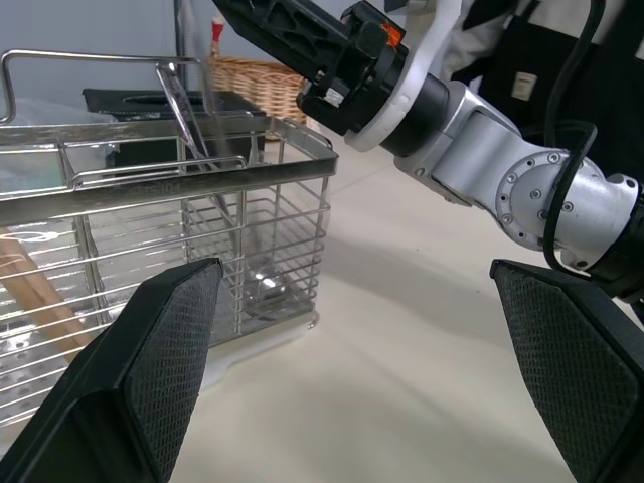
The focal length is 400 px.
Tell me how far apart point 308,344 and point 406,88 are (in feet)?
0.61

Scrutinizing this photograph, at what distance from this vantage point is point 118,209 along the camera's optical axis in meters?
0.17

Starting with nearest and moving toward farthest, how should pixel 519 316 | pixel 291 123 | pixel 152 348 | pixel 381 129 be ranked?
pixel 152 348 < pixel 519 316 < pixel 381 129 < pixel 291 123

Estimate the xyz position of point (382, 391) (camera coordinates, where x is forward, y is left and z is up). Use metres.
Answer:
(0.259, -0.040, -0.098)

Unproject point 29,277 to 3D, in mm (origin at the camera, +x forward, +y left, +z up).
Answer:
(186, 137, -17)

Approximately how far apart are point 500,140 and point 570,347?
0.16 metres

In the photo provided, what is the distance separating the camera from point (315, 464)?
0.21m

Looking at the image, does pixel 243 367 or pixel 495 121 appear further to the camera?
pixel 243 367

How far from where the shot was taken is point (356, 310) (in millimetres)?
327

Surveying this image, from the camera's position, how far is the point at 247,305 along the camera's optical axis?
0.898ft

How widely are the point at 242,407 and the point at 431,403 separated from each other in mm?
119

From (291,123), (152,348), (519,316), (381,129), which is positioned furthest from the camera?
(291,123)

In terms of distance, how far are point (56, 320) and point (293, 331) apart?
0.15 meters

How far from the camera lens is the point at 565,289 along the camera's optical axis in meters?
0.07

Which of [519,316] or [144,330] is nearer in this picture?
[144,330]

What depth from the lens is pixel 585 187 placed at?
0.20 meters

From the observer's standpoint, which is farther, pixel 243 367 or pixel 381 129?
pixel 243 367

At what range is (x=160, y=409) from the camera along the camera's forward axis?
66mm

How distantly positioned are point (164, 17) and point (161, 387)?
930 mm

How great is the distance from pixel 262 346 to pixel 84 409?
22.9cm

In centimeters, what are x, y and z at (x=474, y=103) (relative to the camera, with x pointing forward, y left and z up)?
(20.1, -7.8, 7.0)

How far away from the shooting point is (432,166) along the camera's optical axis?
0.21 meters

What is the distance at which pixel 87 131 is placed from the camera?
0.704ft
